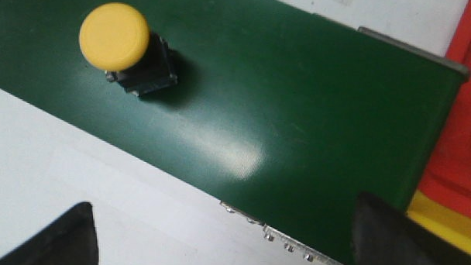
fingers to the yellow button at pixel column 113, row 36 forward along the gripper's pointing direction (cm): 11
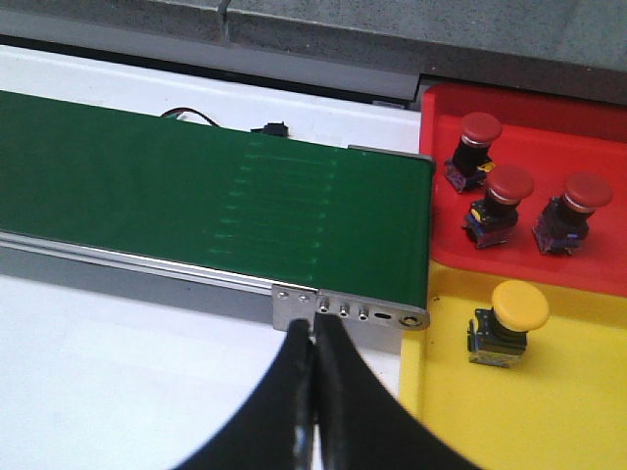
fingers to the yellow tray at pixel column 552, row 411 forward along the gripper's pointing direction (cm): 19
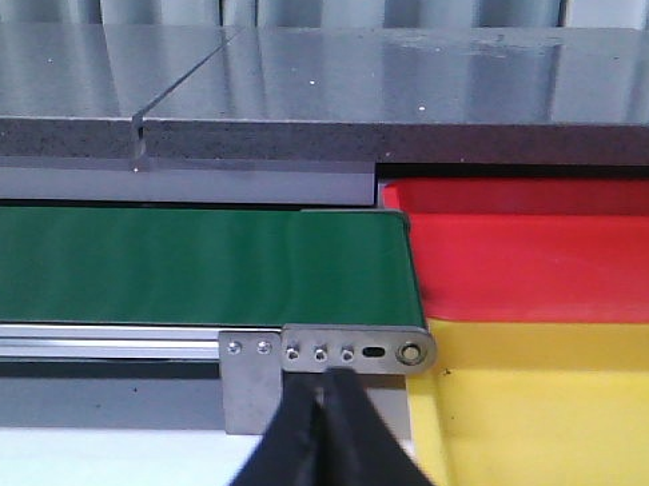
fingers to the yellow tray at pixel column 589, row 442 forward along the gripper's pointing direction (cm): 20
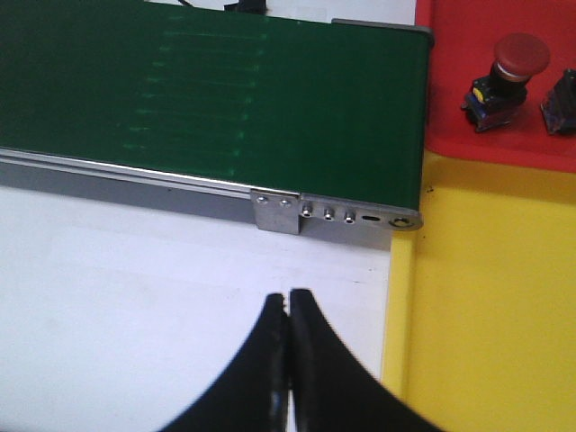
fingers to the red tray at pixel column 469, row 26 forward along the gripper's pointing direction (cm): 36
